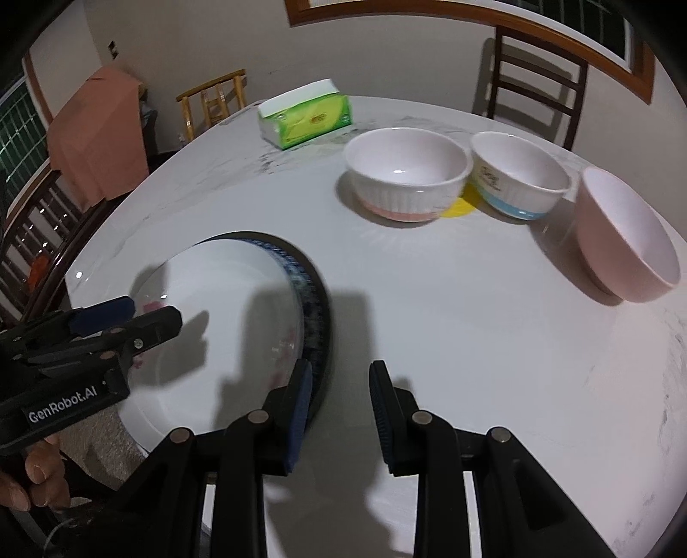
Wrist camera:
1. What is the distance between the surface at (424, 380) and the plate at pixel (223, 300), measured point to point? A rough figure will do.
Estimated: 165 millimeters.
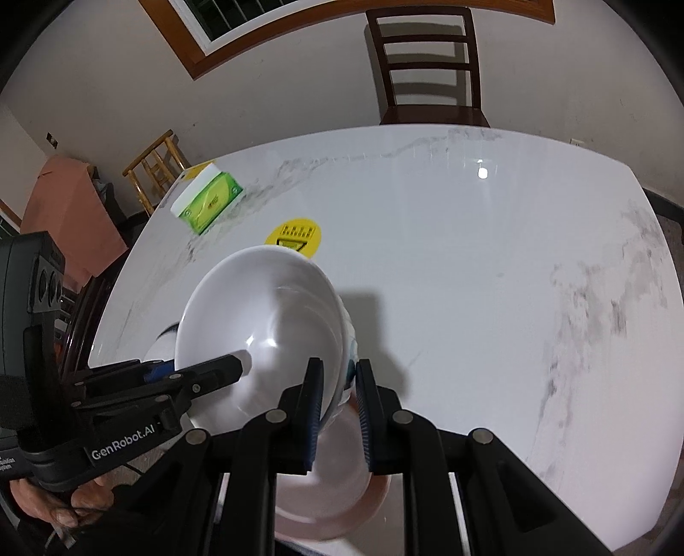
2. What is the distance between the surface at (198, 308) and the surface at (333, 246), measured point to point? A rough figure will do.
Estimated: 230 millimeters.
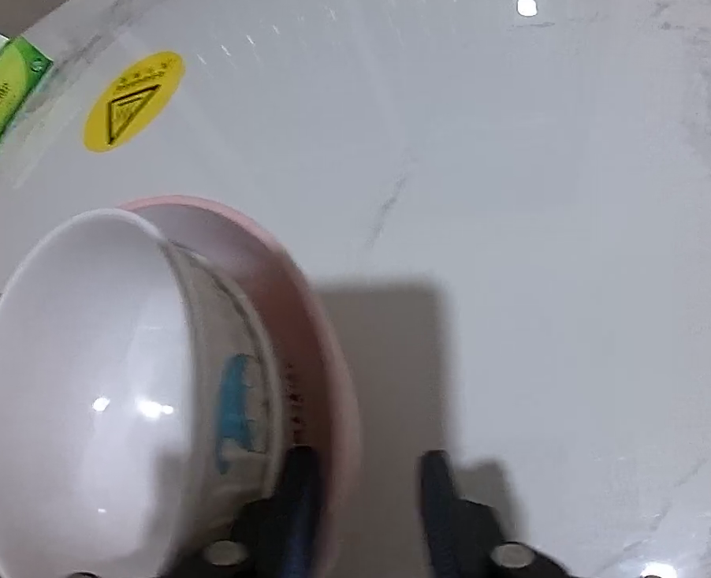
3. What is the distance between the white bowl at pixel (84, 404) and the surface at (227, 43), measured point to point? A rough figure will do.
Estimated: 266 millimeters.
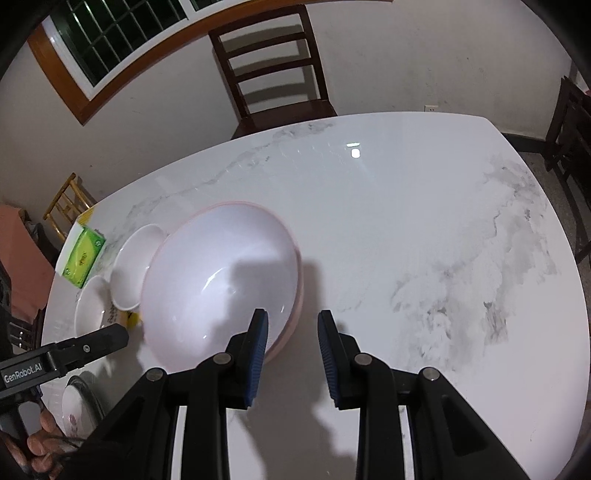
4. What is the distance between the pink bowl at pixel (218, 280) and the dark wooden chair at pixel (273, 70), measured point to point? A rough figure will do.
Estimated: 765 millimeters.
